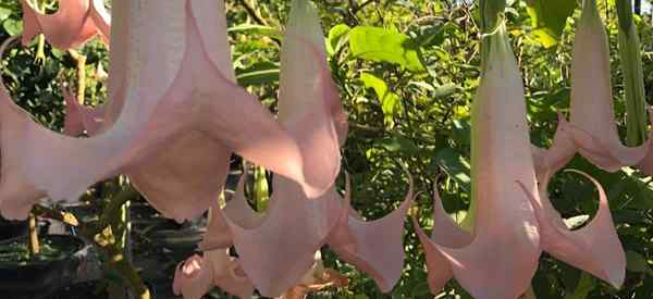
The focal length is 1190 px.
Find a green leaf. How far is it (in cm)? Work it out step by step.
Pixel: (385, 47)
Edges: (349, 36), (422, 64)
Span in pixels = √((422 - 349)² + (64 - 36)²) = 78 px
True span ≈ 9.0 cm
Depth = focal length · true span / span in pixels = 1190 · 9.0 / 78 = 137.3 cm
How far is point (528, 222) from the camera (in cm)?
104.5
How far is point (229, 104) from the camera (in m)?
0.929
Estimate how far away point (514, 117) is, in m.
1.082
